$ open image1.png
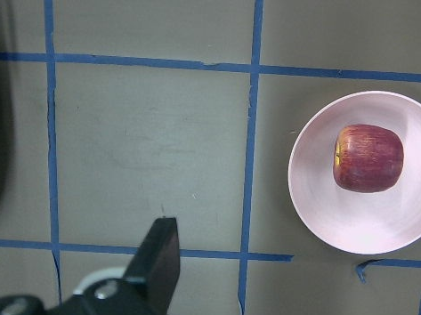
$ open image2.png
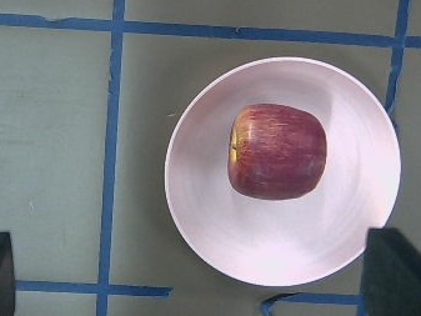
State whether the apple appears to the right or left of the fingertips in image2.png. right
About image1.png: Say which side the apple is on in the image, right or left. right
